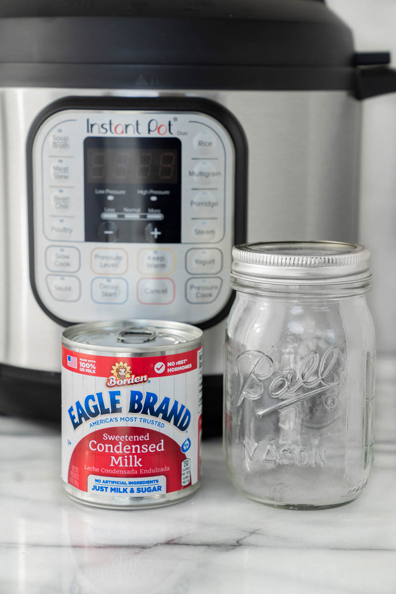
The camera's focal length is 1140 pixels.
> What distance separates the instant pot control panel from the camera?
25.5 in.
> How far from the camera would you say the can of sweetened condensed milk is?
23.0 in.
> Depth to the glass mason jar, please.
23.6 in.
